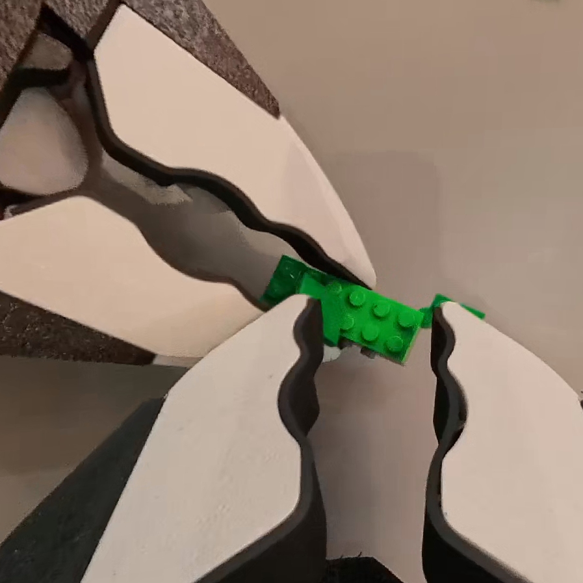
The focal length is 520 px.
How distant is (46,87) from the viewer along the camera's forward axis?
0.468 ft

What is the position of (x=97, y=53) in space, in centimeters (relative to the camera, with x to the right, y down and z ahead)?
(-3.9, -4.9, 12.7)

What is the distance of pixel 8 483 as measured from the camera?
18.8 centimetres

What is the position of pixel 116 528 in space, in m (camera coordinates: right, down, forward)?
(-0.023, 0.033, 0.072)

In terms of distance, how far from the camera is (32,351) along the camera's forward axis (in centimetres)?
12.4

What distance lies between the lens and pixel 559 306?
0.20 metres

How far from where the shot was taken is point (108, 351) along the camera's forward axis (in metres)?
0.13

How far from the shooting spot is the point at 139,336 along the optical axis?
0.433 ft

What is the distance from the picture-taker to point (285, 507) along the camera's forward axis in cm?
7.1

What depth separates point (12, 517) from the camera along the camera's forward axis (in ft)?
0.60

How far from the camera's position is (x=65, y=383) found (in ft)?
0.65
